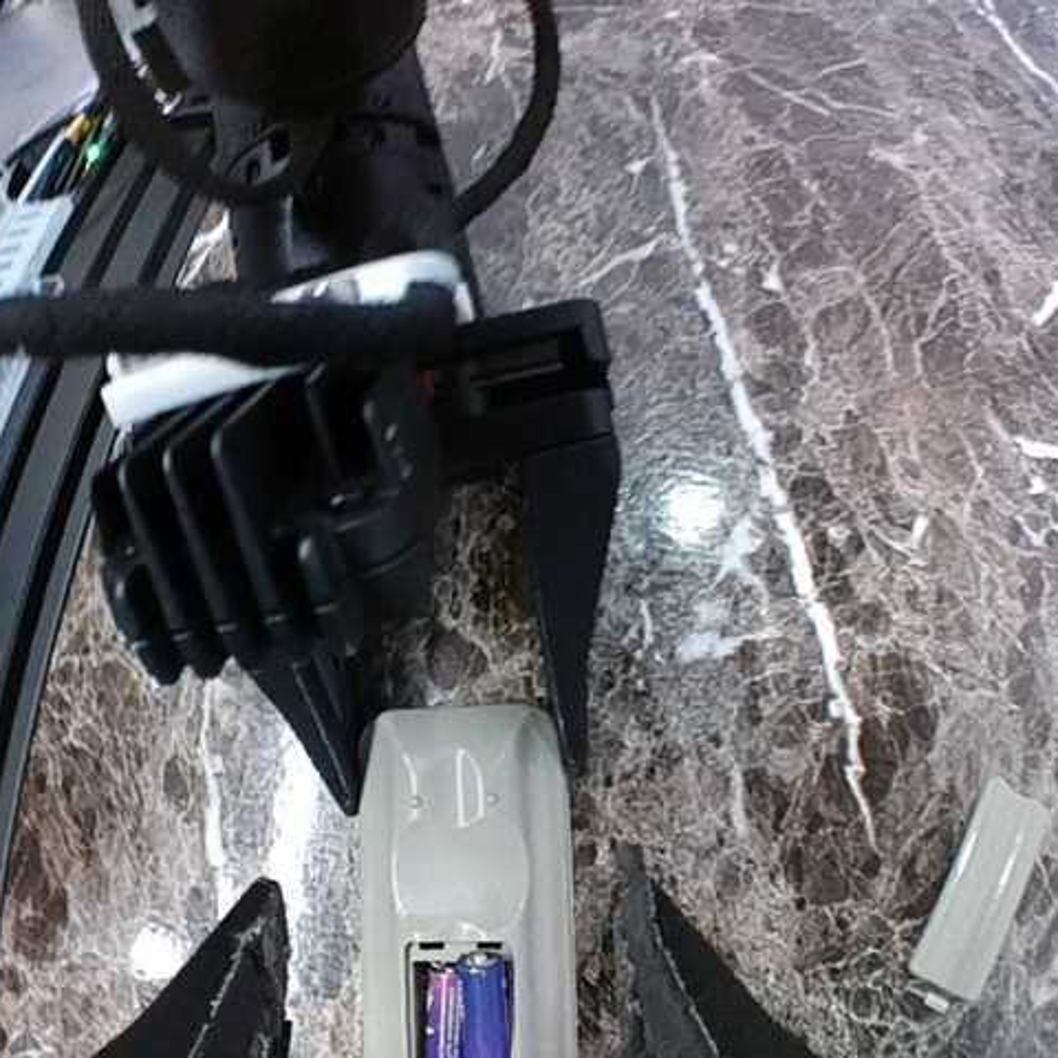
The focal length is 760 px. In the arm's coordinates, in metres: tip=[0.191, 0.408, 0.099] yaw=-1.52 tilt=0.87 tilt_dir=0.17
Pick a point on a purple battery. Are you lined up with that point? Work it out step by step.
Purple battery: at (441, 986)
Spot straight below the gripper: (493, 887)
Gap right in the image ≈ -0.012 m
Gap up in the image ≈ -0.023 m
Image right, in the arm's axes = (cos(yaw), sin(yaw)) = (cos(-1.52), sin(-1.52)) = (0.051, -0.999)
Image up, in the arm's axes = (-sin(yaw), cos(yaw)) = (0.999, 0.051)
Move = gap right * image right + gap up * image up = -0.012 * (0.051, -0.999) + (-0.023) * (0.999, 0.051) = (-0.024, 0.011) m
Goal = tip + move = (0.191, 0.408) + (-0.024, 0.011) = (0.167, 0.419) m
Length of the move = sqrt((-0.024)^2 + 0.011^2) = 0.026 m
Lined up (within 0.02 m)? 0.026 >= 0.02, so no
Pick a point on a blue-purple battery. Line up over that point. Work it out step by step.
Blue-purple battery: at (481, 970)
Spot straight below the gripper: (493, 887)
Gap right in the image ≈ -0.003 m
Gap up in the image ≈ -0.019 m
Image right, in the arm's axes = (cos(yaw), sin(yaw)) = (cos(-1.52), sin(-1.52)) = (0.051, -0.999)
Image up, in the arm's axes = (-sin(yaw), cos(yaw)) = (0.999, 0.051)
Move = gap right * image right + gap up * image up = -0.003 * (0.051, -0.999) + (-0.019) * (0.999, 0.051) = (-0.019, 0.002) m
Goal = tip + move = (0.191, 0.408) + (-0.019, 0.002) = (0.172, 0.410) m
Length of the move = sqrt((-0.019)^2 + 0.002^2) = 0.019 m
Already lined up (within 0.02 m)? 0.019 < 0.02, so yes
